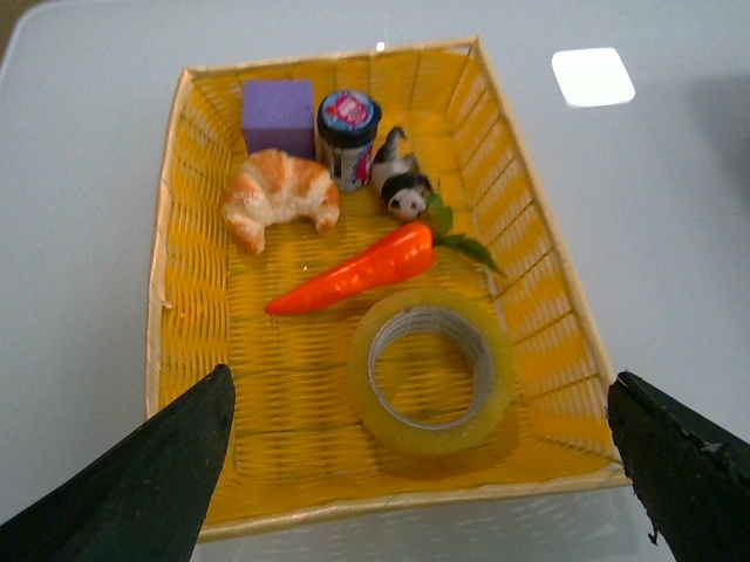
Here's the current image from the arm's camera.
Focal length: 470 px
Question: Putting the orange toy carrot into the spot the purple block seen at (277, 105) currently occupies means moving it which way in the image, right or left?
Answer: left

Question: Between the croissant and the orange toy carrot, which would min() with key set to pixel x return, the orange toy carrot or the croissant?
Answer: the croissant

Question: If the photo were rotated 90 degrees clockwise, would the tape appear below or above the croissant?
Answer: below

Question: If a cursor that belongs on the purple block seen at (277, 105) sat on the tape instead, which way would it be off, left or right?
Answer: right

